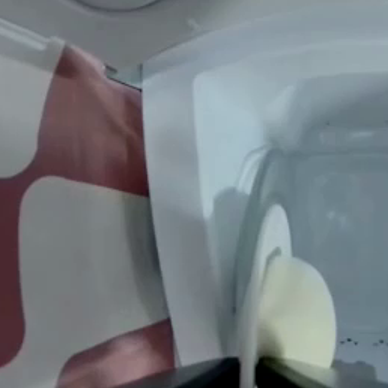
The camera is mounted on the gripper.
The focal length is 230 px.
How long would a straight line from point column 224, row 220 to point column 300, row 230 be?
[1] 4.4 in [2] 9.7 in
[2]
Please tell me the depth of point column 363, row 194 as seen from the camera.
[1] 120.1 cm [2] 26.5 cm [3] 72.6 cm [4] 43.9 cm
[2]
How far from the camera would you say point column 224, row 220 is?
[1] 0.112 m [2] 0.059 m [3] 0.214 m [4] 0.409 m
[1]
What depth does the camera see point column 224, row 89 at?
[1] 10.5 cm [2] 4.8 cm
[1]
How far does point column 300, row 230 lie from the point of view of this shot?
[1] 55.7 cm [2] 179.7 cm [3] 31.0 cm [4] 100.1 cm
[3]
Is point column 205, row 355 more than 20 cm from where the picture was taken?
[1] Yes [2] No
[2]
